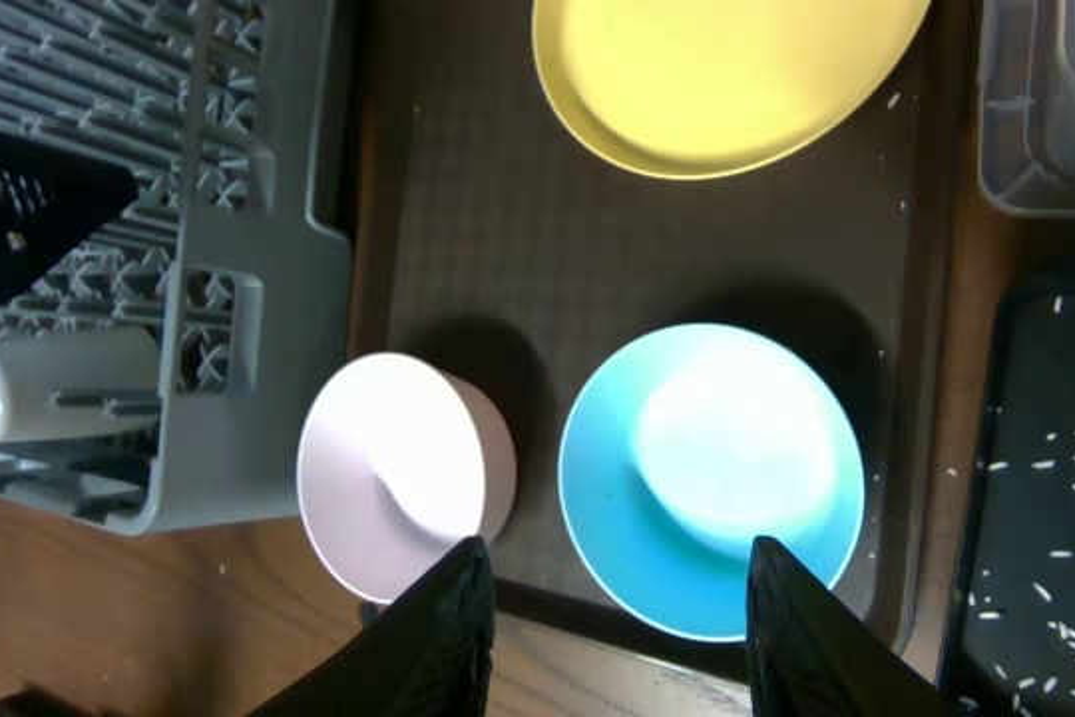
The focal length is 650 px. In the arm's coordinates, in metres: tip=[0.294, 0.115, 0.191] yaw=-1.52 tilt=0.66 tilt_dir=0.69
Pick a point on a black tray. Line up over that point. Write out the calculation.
Black tray: at (566, 255)
Where the gripper would land: (805, 477)
Gap right in the image ≈ -0.116 m
Gap up in the image ≈ 0.105 m
Image right, in the arm's axes = (cos(yaw), sin(yaw)) = (cos(-1.52), sin(-1.52)) = (0.051, -0.999)
Image up, in the arm's axes = (-sin(yaw), cos(yaw)) = (0.999, 0.051)
Move = gap right * image right + gap up * image up = -0.116 * (0.051, -0.999) + 0.105 * (0.999, 0.051) = (0.099, 0.121) m
Target = tip + move = (0.294, 0.115) + (0.099, 0.121) = (0.393, 0.236) m
Length of the move = sqrt(0.099^2 + 0.121^2) = 0.156 m
Already lined up (within 0.02 m)? 0.156 >= 0.02, so no
